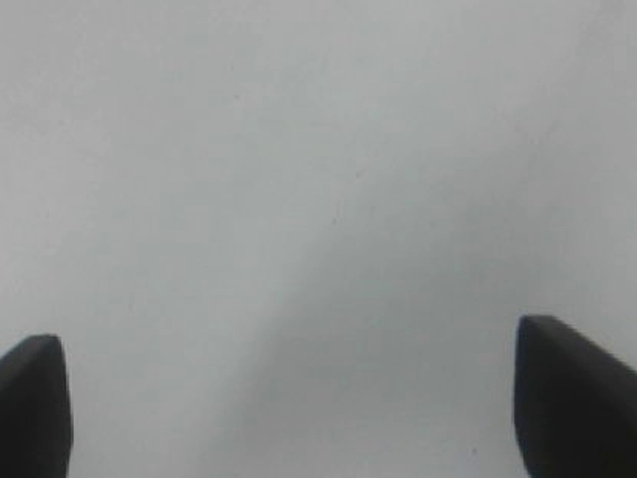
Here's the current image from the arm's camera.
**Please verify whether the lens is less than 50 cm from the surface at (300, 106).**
yes

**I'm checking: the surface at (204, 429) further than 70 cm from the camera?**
no

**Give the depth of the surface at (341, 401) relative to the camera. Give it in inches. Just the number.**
12.2

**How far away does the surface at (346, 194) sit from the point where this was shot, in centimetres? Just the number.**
31.4

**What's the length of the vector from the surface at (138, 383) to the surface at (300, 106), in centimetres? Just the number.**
12.7

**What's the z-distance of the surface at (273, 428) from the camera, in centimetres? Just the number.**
30.6

